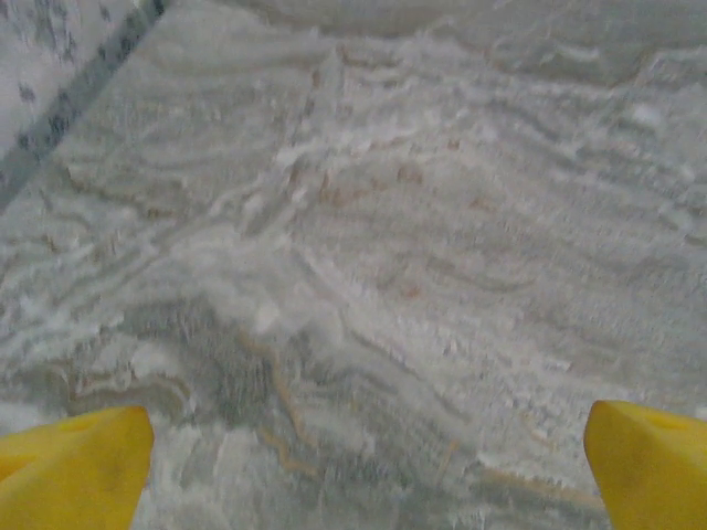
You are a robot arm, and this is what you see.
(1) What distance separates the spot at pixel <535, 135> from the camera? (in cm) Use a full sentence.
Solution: The spot at pixel <535, 135> lies at roughly 24.7 cm from the camera.
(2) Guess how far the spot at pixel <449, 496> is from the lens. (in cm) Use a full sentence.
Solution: Seen from the camera, the spot at pixel <449, 496> lies at a depth of 15.0 cm.
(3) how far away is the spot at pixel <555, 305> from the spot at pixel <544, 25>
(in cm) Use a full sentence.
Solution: Measured point to point, the spot at pixel <544, 25> and the spot at pixel <555, 305> are 22.9 cm apart.
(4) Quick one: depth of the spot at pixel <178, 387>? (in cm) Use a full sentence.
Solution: The spot at pixel <178, 387> appears at a camera distance of 18.3 cm.
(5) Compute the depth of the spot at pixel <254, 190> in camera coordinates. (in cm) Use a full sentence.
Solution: Measured from the camera, the spot at pixel <254, 190> is 24.5 cm away.
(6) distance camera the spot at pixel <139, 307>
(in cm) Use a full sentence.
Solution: Relative to the camera, the spot at pixel <139, 307> sits at a depth of 20.9 cm.
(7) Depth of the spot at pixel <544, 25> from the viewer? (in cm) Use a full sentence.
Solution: From the viewpoint of this photo, the spot at pixel <544, 25> is 30.7 cm away.
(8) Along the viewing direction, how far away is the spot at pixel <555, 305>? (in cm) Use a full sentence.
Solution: From the viewpoint of this photo, the spot at pixel <555, 305> is 18.7 cm away.
